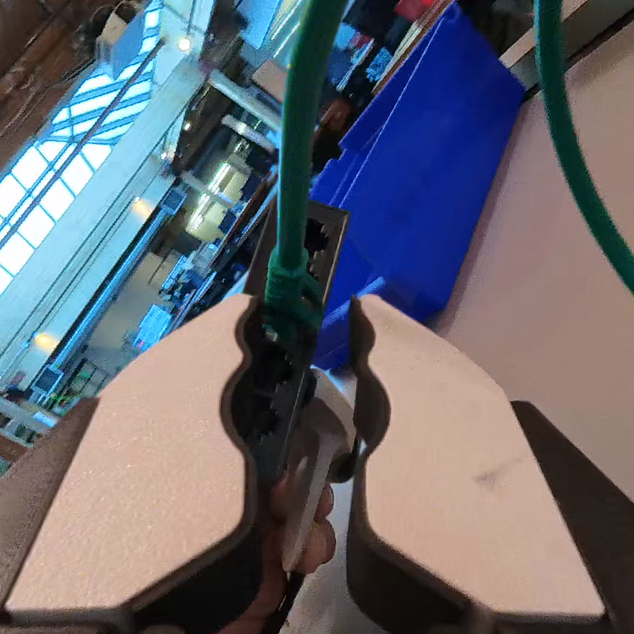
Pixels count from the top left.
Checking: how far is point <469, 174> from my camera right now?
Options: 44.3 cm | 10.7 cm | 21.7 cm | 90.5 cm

44.3 cm

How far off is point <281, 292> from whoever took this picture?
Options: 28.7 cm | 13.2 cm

13.2 cm

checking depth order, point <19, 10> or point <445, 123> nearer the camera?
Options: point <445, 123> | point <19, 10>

point <445, 123>

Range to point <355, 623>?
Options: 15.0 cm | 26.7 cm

26.7 cm

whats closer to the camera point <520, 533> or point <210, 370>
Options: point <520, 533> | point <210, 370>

point <520, 533>

